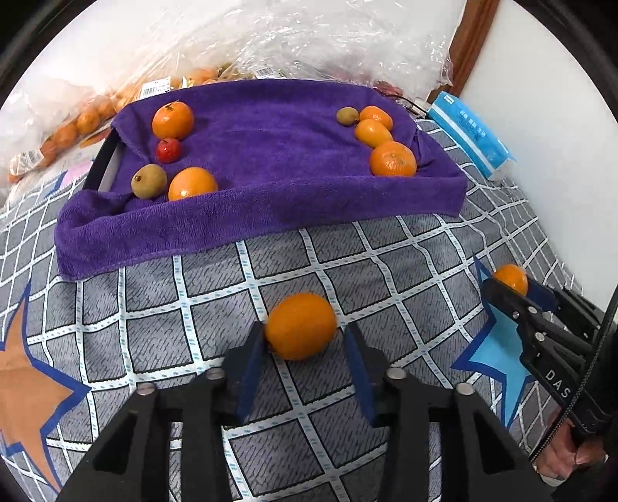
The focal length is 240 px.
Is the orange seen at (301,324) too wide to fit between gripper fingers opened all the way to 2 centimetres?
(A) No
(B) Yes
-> B
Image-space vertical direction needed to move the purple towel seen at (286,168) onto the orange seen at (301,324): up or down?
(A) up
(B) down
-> B
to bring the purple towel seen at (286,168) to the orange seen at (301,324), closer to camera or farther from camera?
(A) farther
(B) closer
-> B
